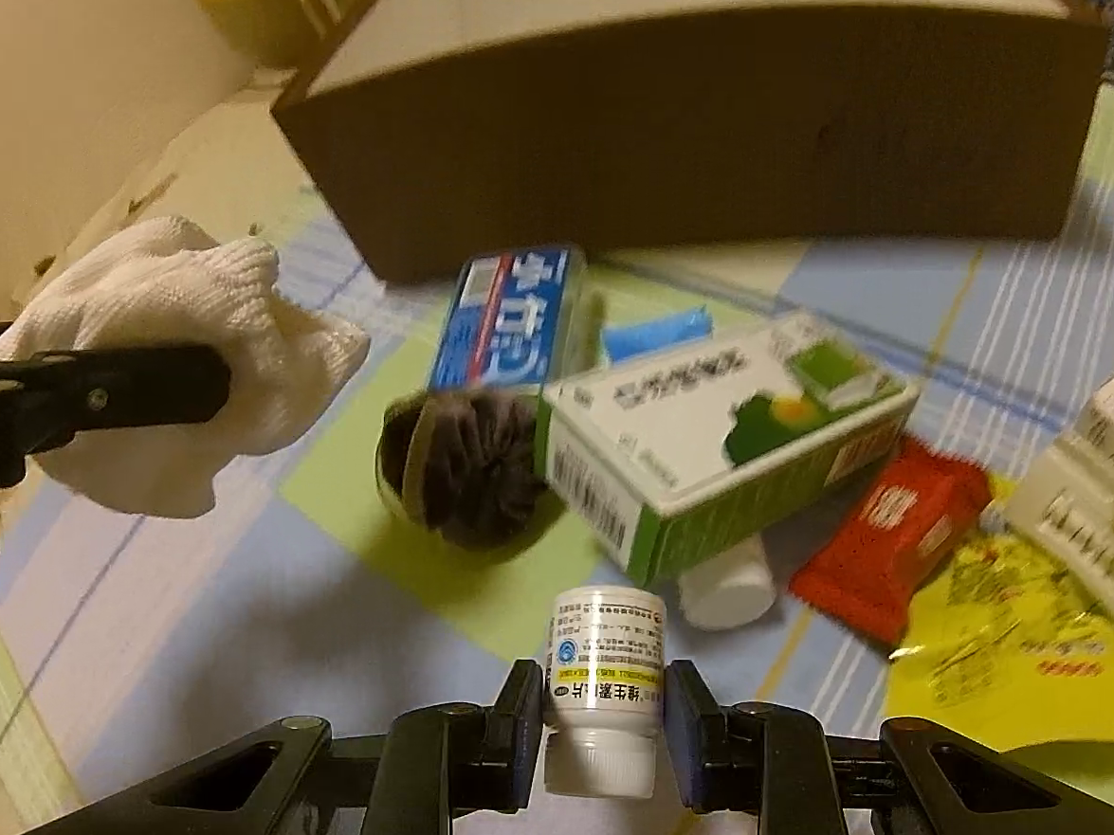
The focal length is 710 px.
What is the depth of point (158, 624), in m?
0.270
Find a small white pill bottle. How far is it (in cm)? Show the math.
Pixel: (606, 632)
Edge pixels: (601, 796), (607, 586)
Size in pixels = sqrt((607 - 601)**2 + (796 - 586)**2) = 210 px
Physical size ~ 4.1 cm
Distance = focal length * physical size / size in pixels = 710 * 4.1 / 210 = 13.9 cm
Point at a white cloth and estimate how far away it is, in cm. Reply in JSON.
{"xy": [158, 281], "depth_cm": 13.6}
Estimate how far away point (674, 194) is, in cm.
27.7
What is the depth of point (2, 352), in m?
0.126
